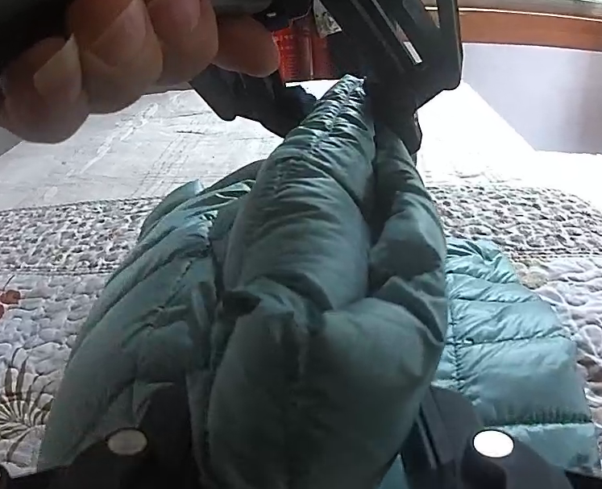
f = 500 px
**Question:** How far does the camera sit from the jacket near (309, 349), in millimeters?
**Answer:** 77 mm

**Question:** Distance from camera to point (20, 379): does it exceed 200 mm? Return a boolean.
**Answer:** true

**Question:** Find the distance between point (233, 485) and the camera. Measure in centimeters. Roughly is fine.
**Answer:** 8 cm

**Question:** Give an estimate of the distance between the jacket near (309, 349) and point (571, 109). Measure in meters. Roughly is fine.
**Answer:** 2.23 m

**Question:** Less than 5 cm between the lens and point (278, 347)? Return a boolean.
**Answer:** false

